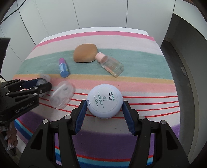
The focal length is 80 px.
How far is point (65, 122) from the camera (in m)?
0.06
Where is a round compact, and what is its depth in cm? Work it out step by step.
Position in the image: (104, 101)
Edges: (89, 103), (122, 98)
Size in the image = √((122 − 89)² + (103 − 98)²) = 33 px
Physical size ≈ 5.1 cm
Depth = focal length × physical size ÷ size in the image = 80 × 5.1 ÷ 33 = 12.4 cm
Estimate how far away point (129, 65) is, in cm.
16.6
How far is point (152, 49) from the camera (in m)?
0.19
